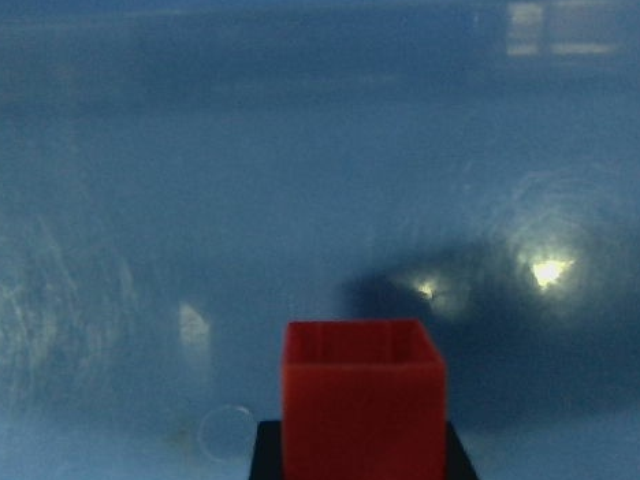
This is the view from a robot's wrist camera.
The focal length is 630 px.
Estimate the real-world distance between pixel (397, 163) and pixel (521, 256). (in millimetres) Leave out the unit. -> 40
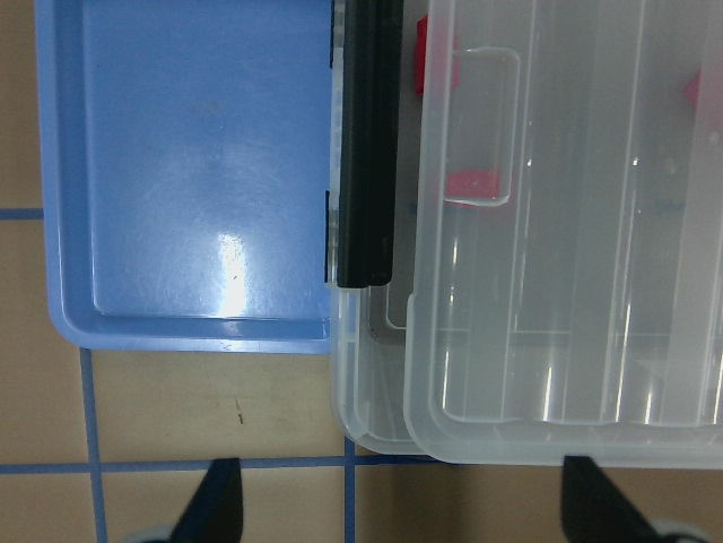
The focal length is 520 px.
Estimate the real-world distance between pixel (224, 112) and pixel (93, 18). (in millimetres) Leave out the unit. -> 129
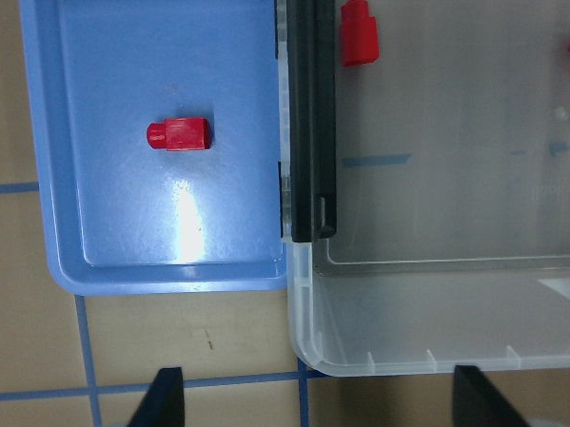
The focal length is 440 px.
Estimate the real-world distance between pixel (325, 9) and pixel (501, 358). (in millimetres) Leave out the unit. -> 278
